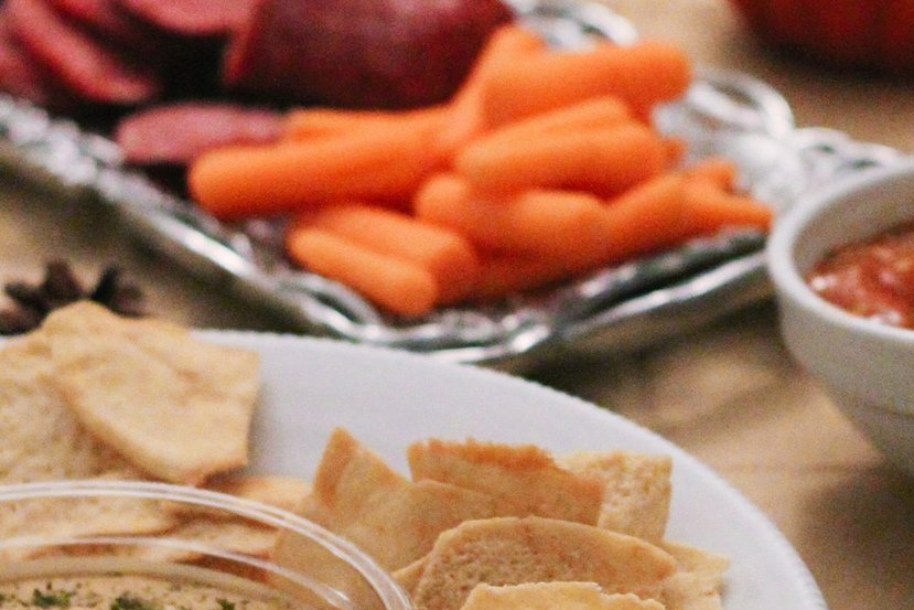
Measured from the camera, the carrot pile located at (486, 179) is 45.2 inches away.
